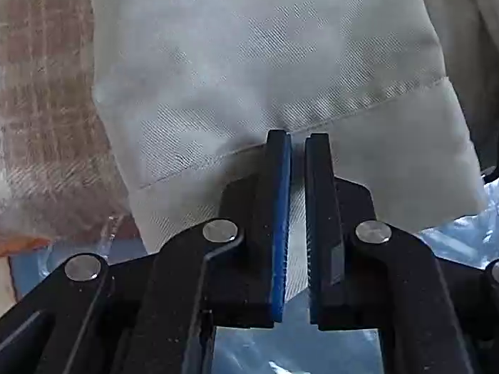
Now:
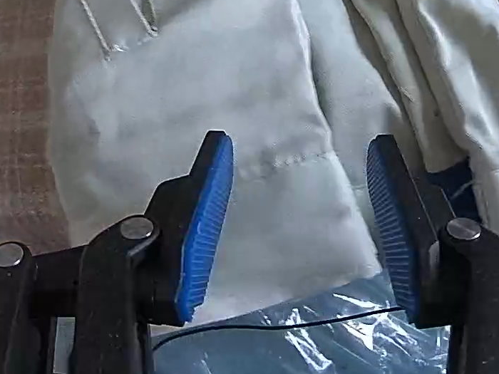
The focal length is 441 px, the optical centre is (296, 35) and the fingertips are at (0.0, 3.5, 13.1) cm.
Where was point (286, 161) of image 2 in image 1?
[398, 89]
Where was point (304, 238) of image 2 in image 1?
[416, 175]
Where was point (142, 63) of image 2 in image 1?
out of view
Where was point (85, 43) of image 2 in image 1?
out of view
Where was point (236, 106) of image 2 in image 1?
[345, 24]
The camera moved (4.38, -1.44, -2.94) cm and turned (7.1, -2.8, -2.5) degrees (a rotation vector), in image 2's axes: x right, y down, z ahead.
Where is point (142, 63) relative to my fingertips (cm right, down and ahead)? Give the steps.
Match in image 1: out of view, so can't triangulate
Estimated depth ≈ 15.4 cm
Right of the camera ≈ -5.6 cm
Down from the camera ≈ 1.0 cm
Offset = (right, down, depth) − fingertips = (-5.6, 1.0, 15.4) − (0.0, 3.5, 13.1) = (-5.6, -2.5, 2.3) cm
Between the fingers? no
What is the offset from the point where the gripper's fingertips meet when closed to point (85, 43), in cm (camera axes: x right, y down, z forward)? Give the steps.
Match in image 1: out of view, so can't triangulate
Estimated depth ≈ 15.5 cm
Right of the camera ≈ -8.1 cm
Down from the camera ≈ 0.3 cm
Offset = (right, down, depth) − fingertips = (-8.1, 0.3, 15.5) − (0.0, 3.5, 13.1) = (-8.1, -3.2, 2.4) cm
Between the fingers? no
